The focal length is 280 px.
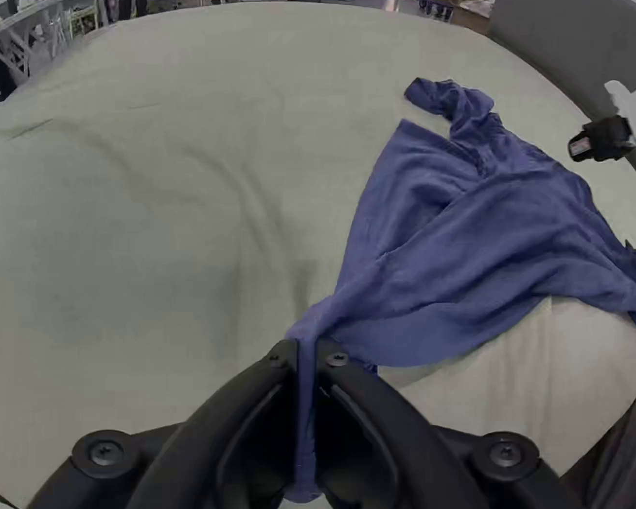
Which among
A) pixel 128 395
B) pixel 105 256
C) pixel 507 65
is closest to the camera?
pixel 128 395

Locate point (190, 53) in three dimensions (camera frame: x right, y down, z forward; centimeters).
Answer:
(-27.4, -42.6, 44.4)

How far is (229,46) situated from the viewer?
46.9cm

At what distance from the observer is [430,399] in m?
0.180

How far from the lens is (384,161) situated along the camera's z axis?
0.292m

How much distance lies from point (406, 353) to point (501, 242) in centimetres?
15.2

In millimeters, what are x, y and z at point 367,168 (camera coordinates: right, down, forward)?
(55, -94, 291)

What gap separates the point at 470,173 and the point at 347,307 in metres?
0.236

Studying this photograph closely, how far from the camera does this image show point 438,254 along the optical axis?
224 millimetres

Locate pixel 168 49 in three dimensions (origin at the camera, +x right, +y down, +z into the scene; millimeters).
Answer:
(-349, -472, 462)

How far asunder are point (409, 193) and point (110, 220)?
0.303 meters

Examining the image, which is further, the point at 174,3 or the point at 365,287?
the point at 174,3

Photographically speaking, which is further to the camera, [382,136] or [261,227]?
[382,136]

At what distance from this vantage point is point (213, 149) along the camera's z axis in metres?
0.287

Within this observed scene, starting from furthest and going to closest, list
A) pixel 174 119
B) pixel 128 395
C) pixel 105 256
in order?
1. pixel 174 119
2. pixel 105 256
3. pixel 128 395

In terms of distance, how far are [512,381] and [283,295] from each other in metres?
0.208

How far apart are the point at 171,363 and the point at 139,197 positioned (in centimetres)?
17.3

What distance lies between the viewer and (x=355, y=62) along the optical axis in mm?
457

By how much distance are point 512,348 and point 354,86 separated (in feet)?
1.382

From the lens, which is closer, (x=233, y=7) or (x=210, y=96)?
(x=210, y=96)

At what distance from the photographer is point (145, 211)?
0.769 ft

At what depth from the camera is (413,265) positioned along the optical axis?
21.1 cm

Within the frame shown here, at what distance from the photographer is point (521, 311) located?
0.203 m
